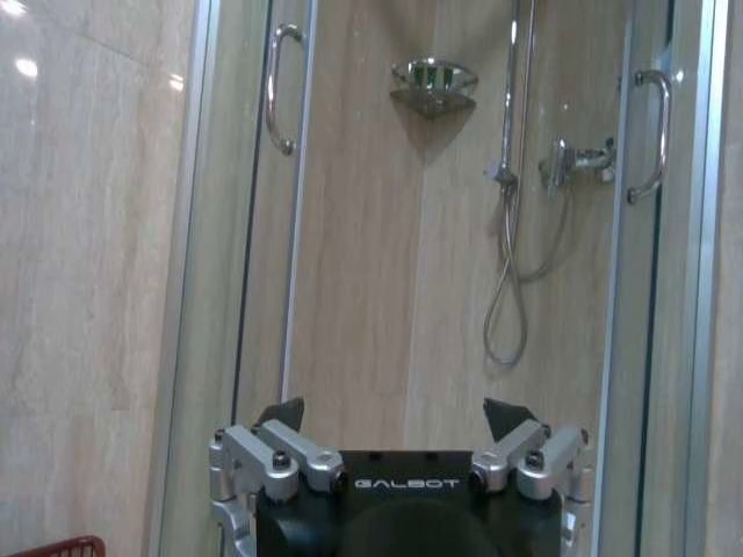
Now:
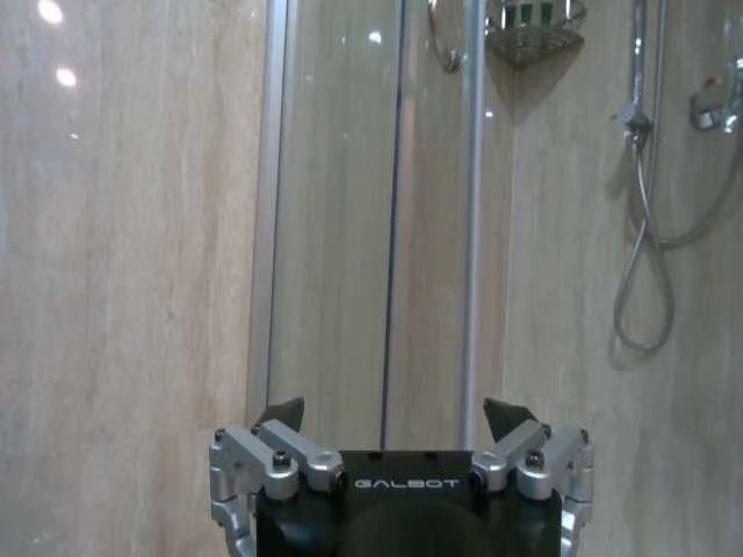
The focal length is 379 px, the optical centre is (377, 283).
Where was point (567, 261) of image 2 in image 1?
[456, 287]
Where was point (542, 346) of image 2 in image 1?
[436, 358]
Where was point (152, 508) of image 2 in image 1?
[67, 474]
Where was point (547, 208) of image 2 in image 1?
[445, 240]
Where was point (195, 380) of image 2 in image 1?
[111, 369]
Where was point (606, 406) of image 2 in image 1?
[478, 410]
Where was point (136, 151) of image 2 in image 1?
[65, 181]
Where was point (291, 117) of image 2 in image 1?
[205, 158]
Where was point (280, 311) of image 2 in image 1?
[188, 317]
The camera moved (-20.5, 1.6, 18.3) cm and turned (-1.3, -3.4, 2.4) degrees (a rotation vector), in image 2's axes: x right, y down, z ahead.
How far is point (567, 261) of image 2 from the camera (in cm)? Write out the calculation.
Same point in image 1: (456, 287)
Lens distortion: small
With the camera's turn undone = (456, 287) rotated by (1.3, 3.4, -2.4) degrees = (480, 275)
Parallax in x = 480 - 567 = -87 px
Pixels from centre = 480 - 377 = 103 px
Depth = (focal length * move right - pixels from centre * move ahead) / parallax = (379 * (-20.5) - 103 * 18.3) / (-87) = (-7769.5 - 1884.9) / (-87) = -9654.4 / (-87) = 111.0 cm
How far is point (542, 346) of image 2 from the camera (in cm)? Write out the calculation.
Same point in image 1: (436, 358)
Lens distortion: small, but non-square pixels can throw off triangulation
Estimated depth ≈ 114.1 cm
